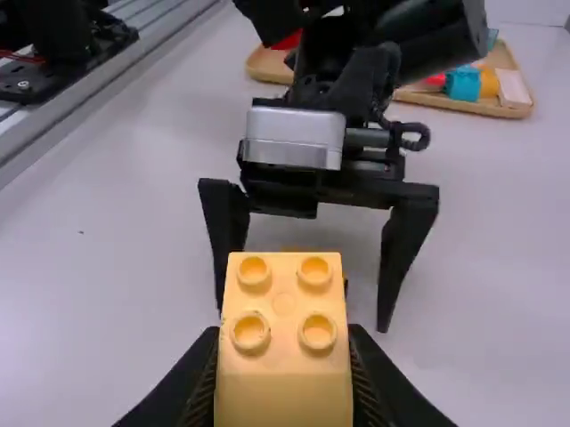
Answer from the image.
Q: What's the distance from my viewpoint to the surface at 390,185 in m? Roughly is fine. Answer in a sentence.
A: In camera coordinates, the surface at 390,185 has a depth of 0.20 m.
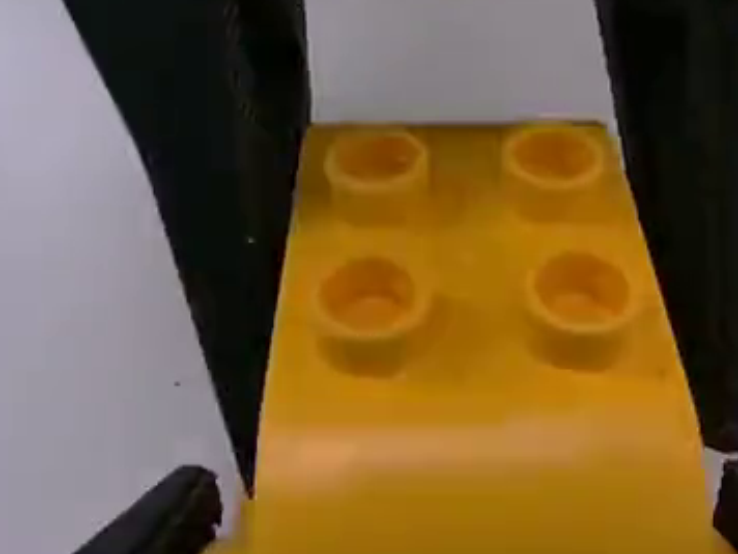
Q: What's the distance from my viewpoint to the surface at 583,301 in m? Roughly is fine. Answer in a sentence.
A: In camera coordinates, the surface at 583,301 has a depth of 0.07 m.
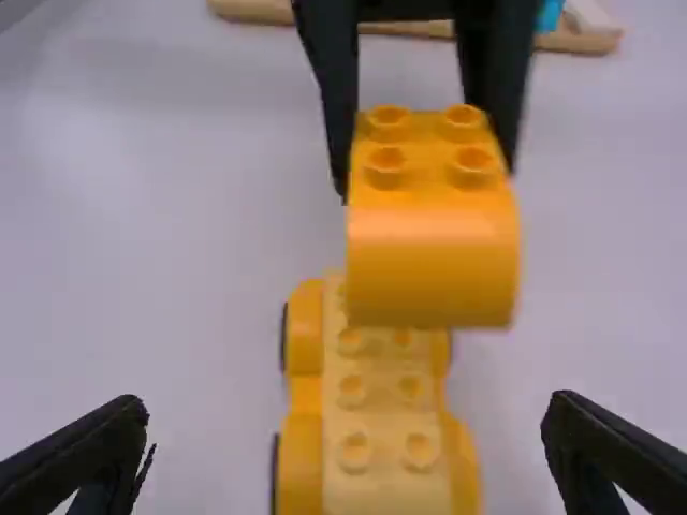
Q: What's the distance from my viewpoint to the surface at 98,330 in m? Roughly is fine. Answer in a sentence.
A: In camera coordinates, the surface at 98,330 has a depth of 0.17 m.
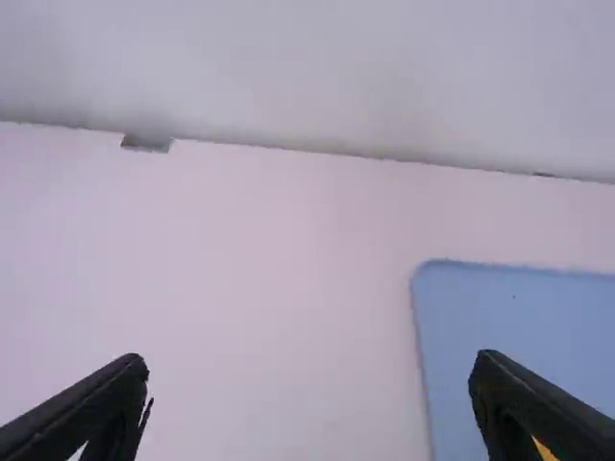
Q: What's the distance from my viewpoint to the surface at 595,299 in m? Roughly is fine. Answer in a sentence.
A: In camera coordinates, the surface at 595,299 has a depth of 0.43 m.
